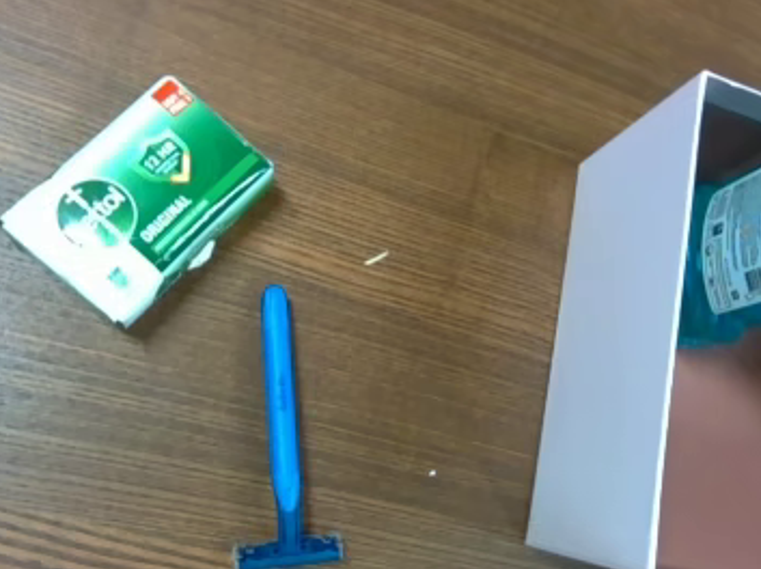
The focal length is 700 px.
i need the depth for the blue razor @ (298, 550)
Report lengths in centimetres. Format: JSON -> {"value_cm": 27.7}
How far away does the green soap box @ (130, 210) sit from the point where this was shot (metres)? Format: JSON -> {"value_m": 0.258}
